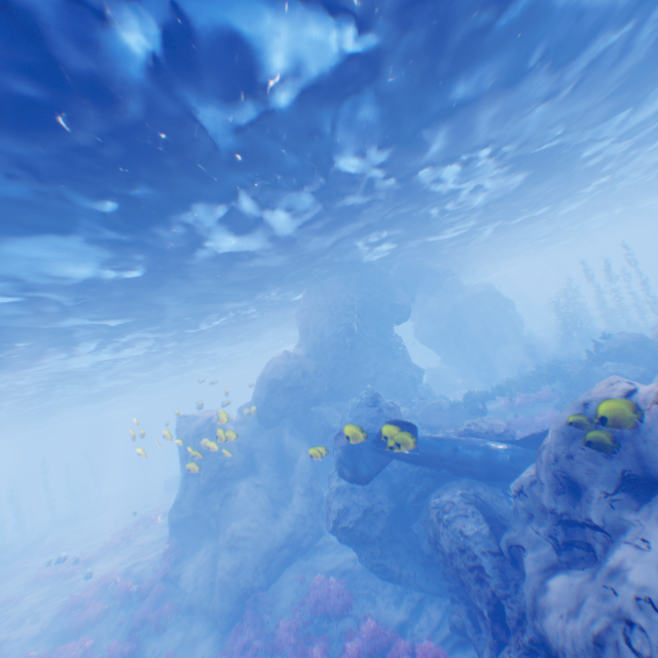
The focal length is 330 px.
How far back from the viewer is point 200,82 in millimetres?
6699

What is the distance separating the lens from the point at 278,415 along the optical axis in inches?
747

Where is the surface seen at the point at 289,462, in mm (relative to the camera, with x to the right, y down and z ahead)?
(-2166, 7284, 18000)

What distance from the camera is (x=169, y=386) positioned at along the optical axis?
5141 centimetres

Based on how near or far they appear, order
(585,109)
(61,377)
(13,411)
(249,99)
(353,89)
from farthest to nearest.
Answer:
1. (13,411)
2. (61,377)
3. (585,109)
4. (353,89)
5. (249,99)

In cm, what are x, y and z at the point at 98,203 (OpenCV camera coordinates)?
(-628, -343, 895)

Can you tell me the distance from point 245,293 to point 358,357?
28.3 ft

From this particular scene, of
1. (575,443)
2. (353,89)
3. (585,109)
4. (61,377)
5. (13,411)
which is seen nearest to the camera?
(575,443)

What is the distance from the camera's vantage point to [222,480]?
641 inches

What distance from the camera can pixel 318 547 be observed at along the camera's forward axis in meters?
15.1

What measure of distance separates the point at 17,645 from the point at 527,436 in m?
23.1

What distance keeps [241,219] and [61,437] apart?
298 feet

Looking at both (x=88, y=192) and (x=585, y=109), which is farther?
(x=585, y=109)

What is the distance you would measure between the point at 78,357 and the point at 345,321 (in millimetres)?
17788

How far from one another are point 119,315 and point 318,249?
10877mm

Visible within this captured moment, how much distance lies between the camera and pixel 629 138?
56.0 ft

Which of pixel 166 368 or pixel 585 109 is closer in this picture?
pixel 585 109

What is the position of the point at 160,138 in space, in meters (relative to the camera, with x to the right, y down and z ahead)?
(-3.91, -4.43, 7.65)

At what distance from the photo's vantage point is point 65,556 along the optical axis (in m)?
16.7

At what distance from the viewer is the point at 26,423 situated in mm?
40000

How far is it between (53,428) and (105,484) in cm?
2037

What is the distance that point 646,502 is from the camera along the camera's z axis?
19.2 feet
